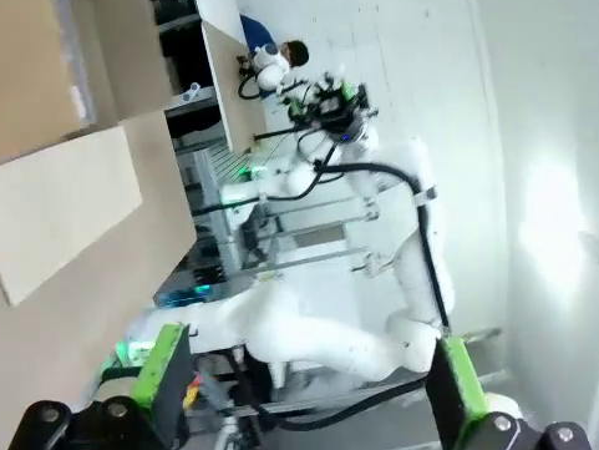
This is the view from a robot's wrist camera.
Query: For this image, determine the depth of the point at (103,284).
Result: 2.2 ft
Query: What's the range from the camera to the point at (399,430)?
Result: 10.7 ft
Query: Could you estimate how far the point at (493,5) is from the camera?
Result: 9.0 ft
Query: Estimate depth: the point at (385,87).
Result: 10.8 ft
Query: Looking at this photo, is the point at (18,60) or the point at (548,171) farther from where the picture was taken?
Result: the point at (548,171)
